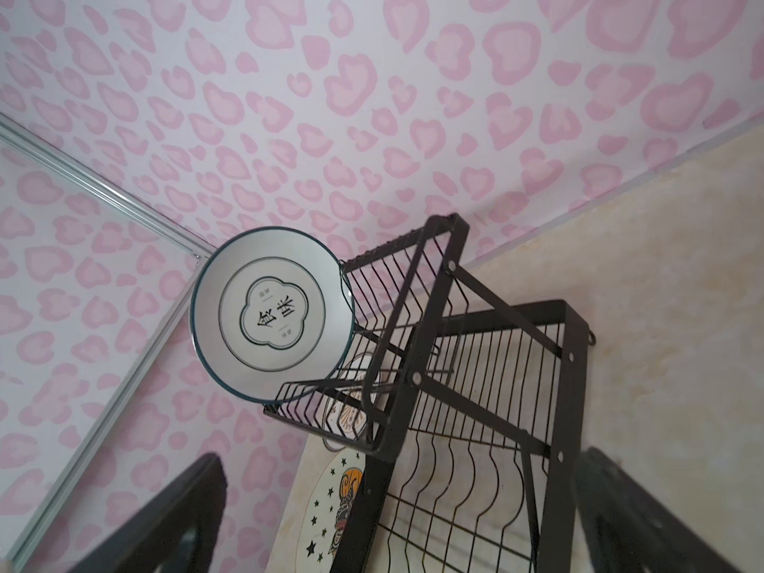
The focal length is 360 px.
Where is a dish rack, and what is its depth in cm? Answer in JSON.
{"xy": [439, 508], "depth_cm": 47.3}
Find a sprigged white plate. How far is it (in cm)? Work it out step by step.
Pixel: (273, 320)
Edges: (195, 347), (344, 276)
Size in pixels = sqrt((344 - 195)^2 + (347 - 276)^2) = 165 px
True size ≈ 19.2 cm
Depth = focal length * true size / size in pixels = 360 * 19.2 / 165 = 41.9 cm
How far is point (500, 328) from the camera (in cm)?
52.1
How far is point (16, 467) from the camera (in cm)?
60.7
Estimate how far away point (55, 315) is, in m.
0.701
